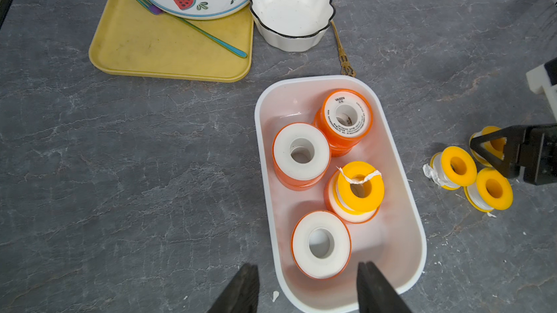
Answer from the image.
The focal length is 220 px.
TCP lateral offset to the labelled orange spool located at [344, 113]: 2.0 inches right
TCP lateral offset to the white-faced spool located at [301, 154]: 0.3 inches left
approach-axis distance from fingertips to the labelled orange spool located at [344, 113]: 9.0 inches
depth at the white-faced spool located at [301, 154]: 11.4 inches
